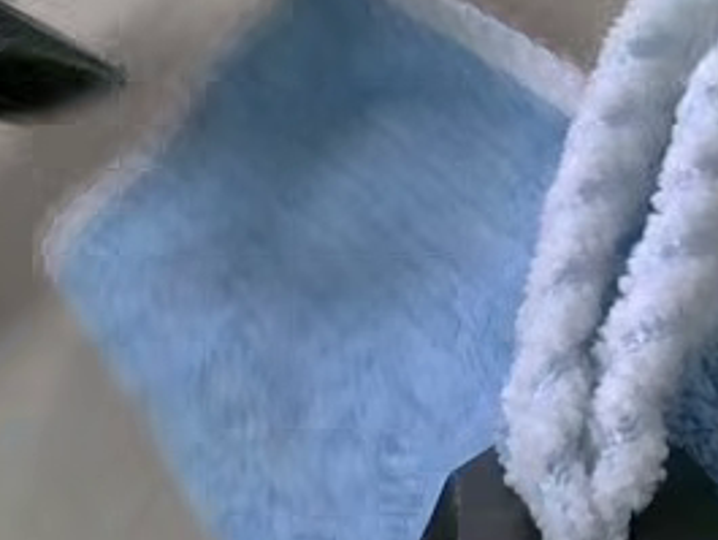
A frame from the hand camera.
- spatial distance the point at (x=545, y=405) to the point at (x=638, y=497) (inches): 0.3
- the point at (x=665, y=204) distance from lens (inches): 2.9
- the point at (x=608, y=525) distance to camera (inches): 2.7
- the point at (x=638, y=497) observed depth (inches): 2.7
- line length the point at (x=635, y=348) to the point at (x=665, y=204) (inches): 0.4
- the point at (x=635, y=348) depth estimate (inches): 2.8
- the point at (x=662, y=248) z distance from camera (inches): 2.8
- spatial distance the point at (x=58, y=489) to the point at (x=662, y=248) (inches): 8.2
